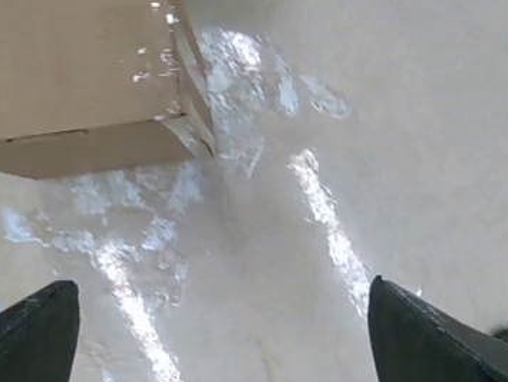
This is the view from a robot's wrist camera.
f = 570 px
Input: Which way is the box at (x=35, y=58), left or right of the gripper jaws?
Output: Left
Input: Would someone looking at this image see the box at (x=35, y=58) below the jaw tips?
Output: No
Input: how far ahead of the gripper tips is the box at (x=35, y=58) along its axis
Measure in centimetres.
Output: Approximately 9.1 centimetres
